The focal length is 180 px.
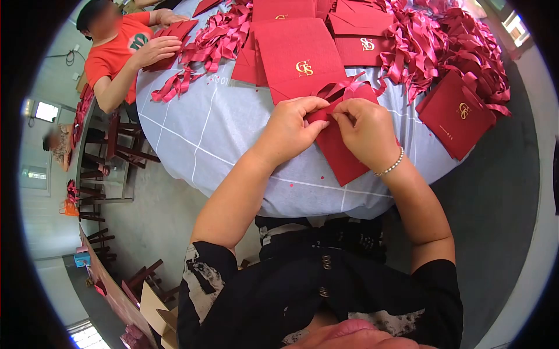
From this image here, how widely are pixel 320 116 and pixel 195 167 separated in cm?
26.9

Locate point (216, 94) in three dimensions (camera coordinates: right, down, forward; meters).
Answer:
(-0.173, -0.178, 0.342)

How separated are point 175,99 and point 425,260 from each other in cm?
64.3

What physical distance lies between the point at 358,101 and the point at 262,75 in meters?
0.196

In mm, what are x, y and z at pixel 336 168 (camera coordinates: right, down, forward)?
(72, -10, 302)

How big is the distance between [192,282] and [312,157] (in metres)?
0.287

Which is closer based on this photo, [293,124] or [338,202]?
[293,124]

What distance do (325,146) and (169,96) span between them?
412 millimetres

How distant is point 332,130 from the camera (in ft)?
0.964

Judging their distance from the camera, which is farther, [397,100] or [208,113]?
[208,113]

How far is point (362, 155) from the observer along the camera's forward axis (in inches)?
9.10

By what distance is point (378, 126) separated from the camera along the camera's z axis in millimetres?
205

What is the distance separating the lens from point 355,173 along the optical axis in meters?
0.301

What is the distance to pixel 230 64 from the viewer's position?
0.348 m

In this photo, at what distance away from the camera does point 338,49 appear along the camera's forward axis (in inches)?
11.60

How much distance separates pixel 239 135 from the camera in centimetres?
32.8

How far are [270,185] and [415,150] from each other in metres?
0.291

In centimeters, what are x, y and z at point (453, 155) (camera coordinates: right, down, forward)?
(34.7, -4.3, 27.6)

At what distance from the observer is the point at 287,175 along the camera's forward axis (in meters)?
0.310

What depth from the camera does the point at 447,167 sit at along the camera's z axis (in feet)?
0.921

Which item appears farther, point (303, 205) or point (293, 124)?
point (303, 205)
